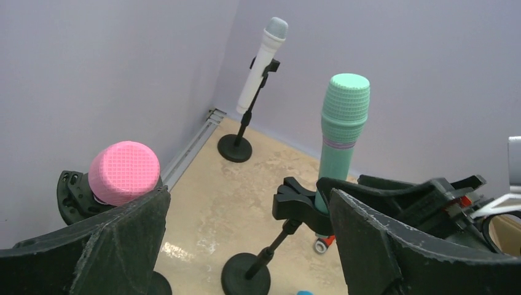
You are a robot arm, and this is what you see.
### right of the claw: the pink microphone at [125, 173]? Answer yes or no.
No.

### Is the green microphone at [344, 122] less than 30 cm from where the fingers end? Answer yes or no.
Yes.

### Quick check: fingertips to the pink microphone at [125, 173], along the approach axis, how far? (in centimeters)
1.6 cm ahead.

